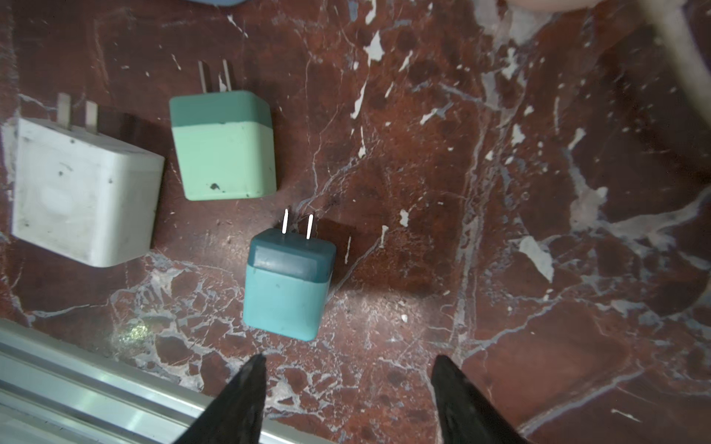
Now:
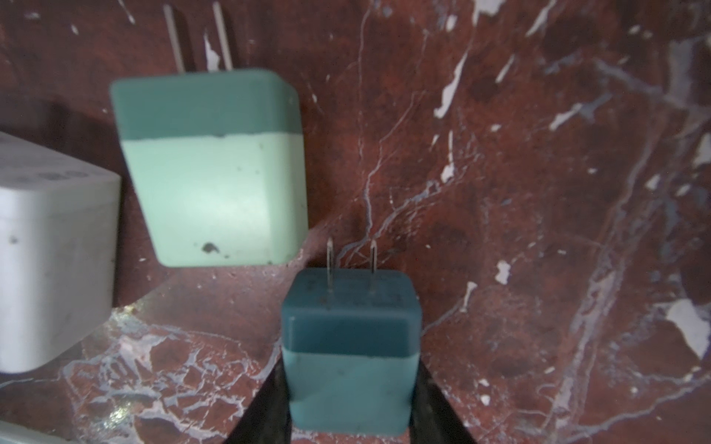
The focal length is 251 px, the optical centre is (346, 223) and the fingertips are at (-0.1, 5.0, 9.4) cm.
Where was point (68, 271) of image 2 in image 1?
[132, 208]
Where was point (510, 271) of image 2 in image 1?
[408, 217]
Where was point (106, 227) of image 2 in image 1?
[154, 186]
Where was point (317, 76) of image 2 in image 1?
[281, 96]
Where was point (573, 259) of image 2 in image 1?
[449, 208]
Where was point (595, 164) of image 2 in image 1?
[451, 145]
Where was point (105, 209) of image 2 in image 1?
[155, 174]
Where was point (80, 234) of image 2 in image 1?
[141, 186]
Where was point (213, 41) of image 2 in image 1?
[222, 78]
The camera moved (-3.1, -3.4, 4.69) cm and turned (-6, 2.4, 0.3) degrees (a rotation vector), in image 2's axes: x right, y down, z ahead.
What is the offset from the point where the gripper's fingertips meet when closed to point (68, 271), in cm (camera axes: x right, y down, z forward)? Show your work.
Same point in image 1: (132, 208)
Lens distortion: small
With the camera's turn undone = (132, 208) rotated by (6, -2.4, -0.3) degrees = (110, 181)
Disparity in y = 181 - 271 = -90 px
Pixels from centre = 181 - 223 = -42 px
Depth = (focal length * move down - pixels from centre * move ahead) / disparity = (251 * (-3.4) - (-42) * 4.69) / (-90) = (-853.4 - (-196.98)) / (-90) = -656.42 / (-90) = 7.3 cm
Right of the camera = (x - centre x) * depth / focal length = (68 - 346) * 7.3 / 251 = -8.1 cm
Down from the camera = (y - centre y) * depth / focal length = (271 - 223) * 7.3 / 251 = 1.4 cm
Offset = (right, down, depth) - fingertips = (-8.1, 1.4, 7.3) - (-0.1, 5.0, 9.4) = (-8.0, -3.6, -2.1) cm
Between the fingers? no
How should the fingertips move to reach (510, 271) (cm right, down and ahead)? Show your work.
Same point in image 1: (408, 217)
Lens distortion: small
With the camera's turn undone = (408, 217) rotated by (6, -2.4, -0.3) degrees = (397, 190)
Disparity in x = 397 - 510 = -113 px
Pixels from centre = 397 - 346 = 51 px
Depth = (focal length * move right - pixels from centre * move ahead) / disparity = (251 * (-3.1) - 51 * 4.69) / (-113) = (-778.1 - 239.19) / (-113) = -1017.29 / (-113) = 9.0 cm
Right of the camera = (x - centre x) * depth / focal length = (510 - 346) * 9.0 / 251 = 5.9 cm
Down from the camera = (y - centre y) * depth / focal length = (271 - 223) * 9.0 / 251 = 1.7 cm
Offset = (right, down, depth) - fingertips = (5.9, 1.7, 9.0) - (-0.1, 5.0, 9.4) = (6.0, -3.3, -0.4) cm
Between the fingers? no
